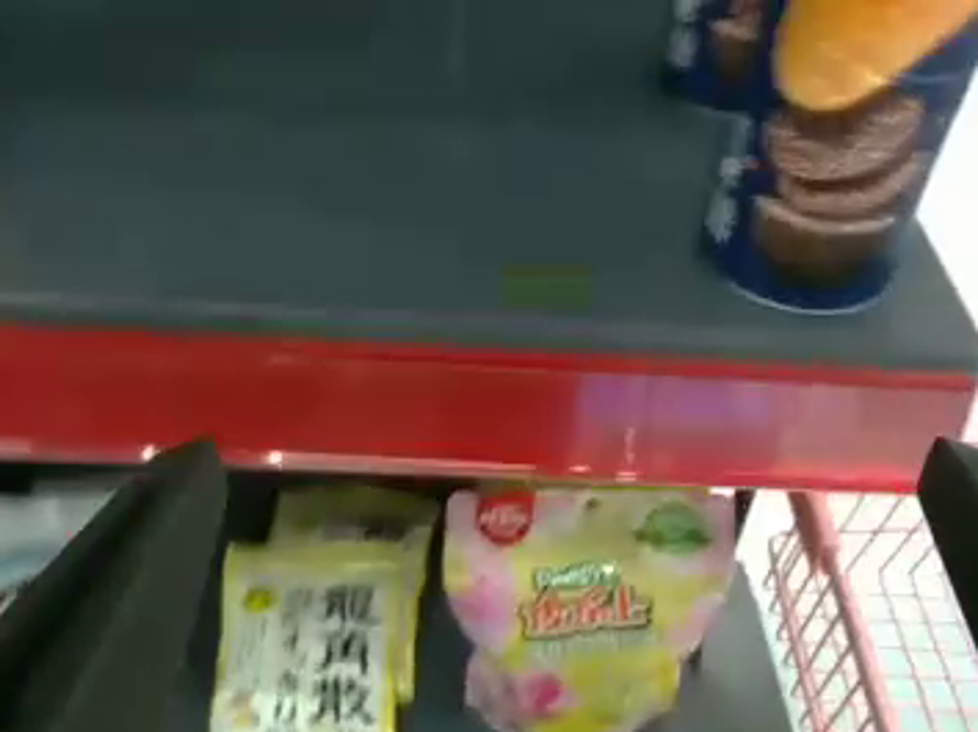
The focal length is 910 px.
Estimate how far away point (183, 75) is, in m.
0.373
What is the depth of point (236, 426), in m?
0.274
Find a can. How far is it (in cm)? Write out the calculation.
Pixel: (868, 64)
Edges: (746, 113), (932, 166)
Size in the image = sqrt((932 - 746)^2 + (166 - 113)^2) = 193 px
Real size ≈ 5.2 cm
Depth = focal length * real size / size in the image = 910 * 5.2 / 193 = 24.5 cm
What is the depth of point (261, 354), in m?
0.264
